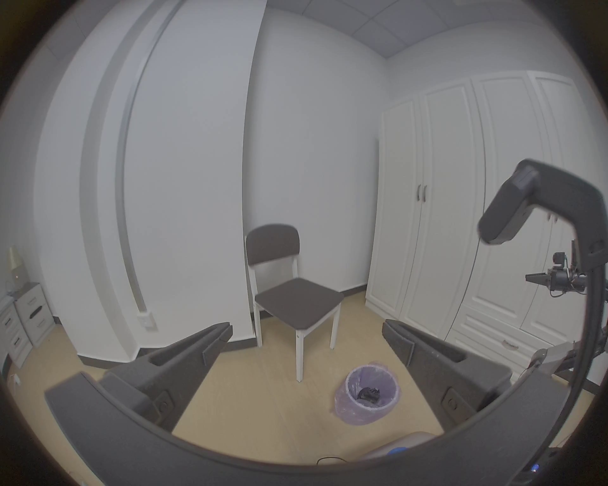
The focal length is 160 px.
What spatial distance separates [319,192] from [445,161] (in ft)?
2.937

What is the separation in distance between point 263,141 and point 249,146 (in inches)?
4.09

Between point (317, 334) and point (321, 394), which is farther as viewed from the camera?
point (317, 334)

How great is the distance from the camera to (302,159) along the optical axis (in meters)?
1.128

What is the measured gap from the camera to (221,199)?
29.06 inches

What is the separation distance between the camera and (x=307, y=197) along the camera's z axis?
1218 mm

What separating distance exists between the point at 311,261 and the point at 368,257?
66.5 cm

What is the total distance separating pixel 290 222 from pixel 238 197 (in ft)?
1.635

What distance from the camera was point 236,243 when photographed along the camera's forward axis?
815 millimetres

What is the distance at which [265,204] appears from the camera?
1099mm

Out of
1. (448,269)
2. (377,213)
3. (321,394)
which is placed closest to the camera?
(321,394)

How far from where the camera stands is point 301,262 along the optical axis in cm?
131.8

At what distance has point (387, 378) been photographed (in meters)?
0.547

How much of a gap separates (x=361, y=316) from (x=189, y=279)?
4.306ft

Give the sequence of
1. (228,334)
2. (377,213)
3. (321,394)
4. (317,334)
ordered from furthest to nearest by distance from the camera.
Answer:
1. (377,213)
2. (317,334)
3. (321,394)
4. (228,334)

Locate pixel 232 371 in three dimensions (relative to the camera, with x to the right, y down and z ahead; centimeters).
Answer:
(-41.3, 75.2, 76.4)

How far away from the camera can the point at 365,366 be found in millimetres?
615

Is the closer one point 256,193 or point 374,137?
point 256,193

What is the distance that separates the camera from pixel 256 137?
962 millimetres

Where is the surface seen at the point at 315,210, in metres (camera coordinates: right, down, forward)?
(0.100, -0.259, 1.269)

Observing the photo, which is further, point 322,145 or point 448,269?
point 322,145

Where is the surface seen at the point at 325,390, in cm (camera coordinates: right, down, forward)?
(11.7, 78.5, 69.1)

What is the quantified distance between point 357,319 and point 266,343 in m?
0.756
